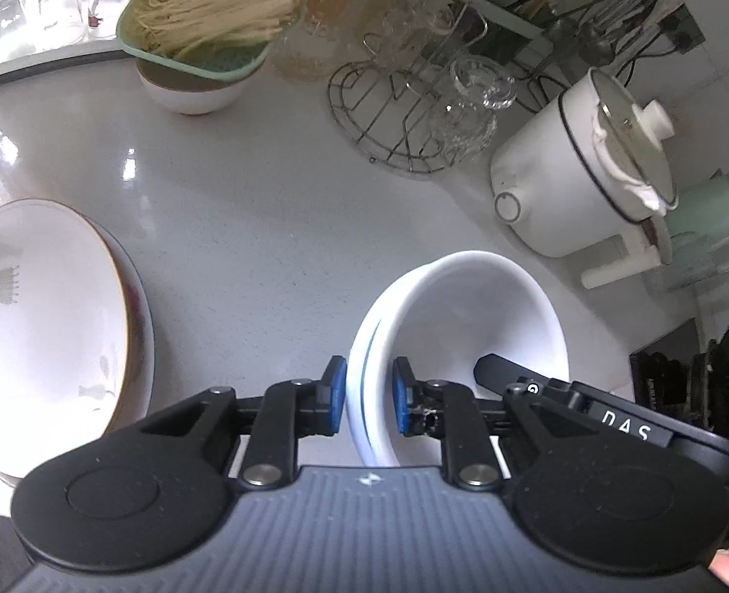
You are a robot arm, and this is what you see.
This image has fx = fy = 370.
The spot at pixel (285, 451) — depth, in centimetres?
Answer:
Estimated at 6.9 centimetres.
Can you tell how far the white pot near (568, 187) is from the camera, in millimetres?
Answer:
317 millimetres from the camera.
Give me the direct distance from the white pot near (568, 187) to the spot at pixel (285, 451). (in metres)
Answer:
My estimate is 0.360 metres.
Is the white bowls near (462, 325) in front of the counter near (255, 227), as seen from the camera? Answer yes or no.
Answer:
yes
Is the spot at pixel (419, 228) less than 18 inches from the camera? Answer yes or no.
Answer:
yes
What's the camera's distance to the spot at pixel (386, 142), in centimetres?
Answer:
Depth: 36.8 centimetres.
